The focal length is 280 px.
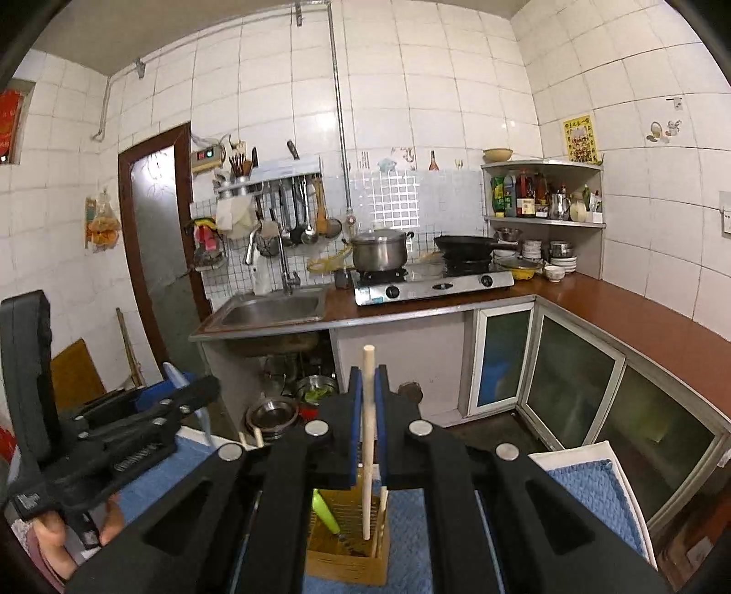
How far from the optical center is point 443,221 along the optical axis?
5.120 ft

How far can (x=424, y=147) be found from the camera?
1.421m

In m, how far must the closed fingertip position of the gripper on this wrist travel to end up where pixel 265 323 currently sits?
1.033

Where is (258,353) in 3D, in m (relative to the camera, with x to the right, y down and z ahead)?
(-0.473, 0.236, 1.154)

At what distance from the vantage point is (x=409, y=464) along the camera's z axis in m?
0.072

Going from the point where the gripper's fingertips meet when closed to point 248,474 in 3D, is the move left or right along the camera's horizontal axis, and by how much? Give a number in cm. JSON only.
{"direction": "left", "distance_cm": 3.7}

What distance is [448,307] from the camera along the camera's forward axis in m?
1.068

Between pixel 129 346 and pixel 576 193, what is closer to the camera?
pixel 576 193

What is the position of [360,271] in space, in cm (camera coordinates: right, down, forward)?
(-2.8, -12.9, 127.3)

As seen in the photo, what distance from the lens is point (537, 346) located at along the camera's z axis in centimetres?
112.0

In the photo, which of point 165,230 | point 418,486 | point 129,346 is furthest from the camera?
point 129,346

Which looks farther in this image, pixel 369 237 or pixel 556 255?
pixel 556 255

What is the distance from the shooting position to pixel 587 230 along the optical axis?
4.013ft

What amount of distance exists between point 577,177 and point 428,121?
37.03 inches

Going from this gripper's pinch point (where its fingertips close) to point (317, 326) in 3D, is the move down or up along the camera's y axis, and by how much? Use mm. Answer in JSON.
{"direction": "down", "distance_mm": 61}

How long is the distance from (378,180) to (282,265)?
2.263ft

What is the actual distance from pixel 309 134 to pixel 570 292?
157.1 cm

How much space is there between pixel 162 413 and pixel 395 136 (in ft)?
5.349

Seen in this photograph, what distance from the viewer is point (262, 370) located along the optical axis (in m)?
1.690

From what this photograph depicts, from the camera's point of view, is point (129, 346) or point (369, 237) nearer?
point (369, 237)

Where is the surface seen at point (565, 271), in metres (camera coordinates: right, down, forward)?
(1.158, -0.165, 1.333)

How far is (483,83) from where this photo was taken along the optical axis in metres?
1.306

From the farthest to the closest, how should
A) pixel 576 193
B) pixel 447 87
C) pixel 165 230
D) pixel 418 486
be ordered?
1. pixel 165 230
2. pixel 447 87
3. pixel 576 193
4. pixel 418 486

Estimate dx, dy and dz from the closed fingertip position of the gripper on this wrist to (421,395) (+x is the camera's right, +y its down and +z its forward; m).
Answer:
(0.259, 0.413, 1.133)

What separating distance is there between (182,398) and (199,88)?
194.7cm

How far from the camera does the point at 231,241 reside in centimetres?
146.9

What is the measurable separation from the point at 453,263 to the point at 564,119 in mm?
1261
